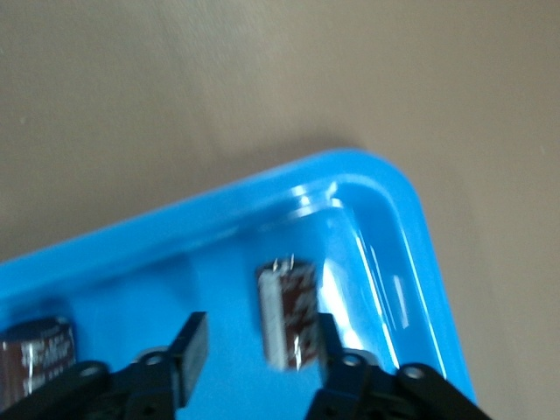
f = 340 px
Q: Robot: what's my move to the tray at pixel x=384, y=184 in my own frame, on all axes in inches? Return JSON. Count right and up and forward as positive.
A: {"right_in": 2.1, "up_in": 3.0, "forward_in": -0.5}
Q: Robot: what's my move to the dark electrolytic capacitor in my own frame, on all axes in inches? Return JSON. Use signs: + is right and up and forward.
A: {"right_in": 0.5, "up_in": 0.8, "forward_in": -0.7}
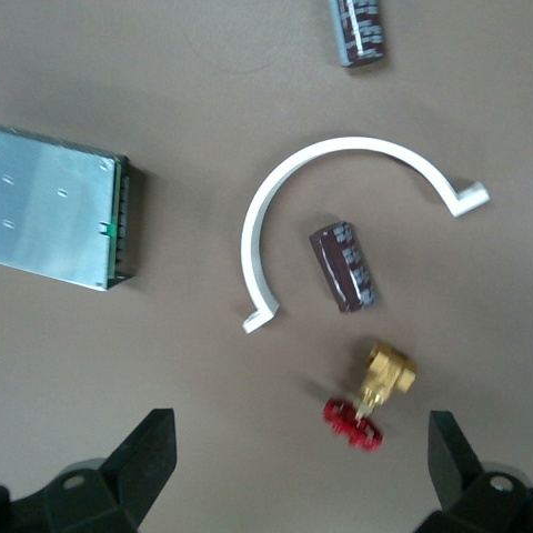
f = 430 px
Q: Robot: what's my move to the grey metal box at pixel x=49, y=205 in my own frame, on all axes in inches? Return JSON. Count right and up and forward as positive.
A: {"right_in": -7.5, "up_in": 3.8, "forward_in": 5.9}
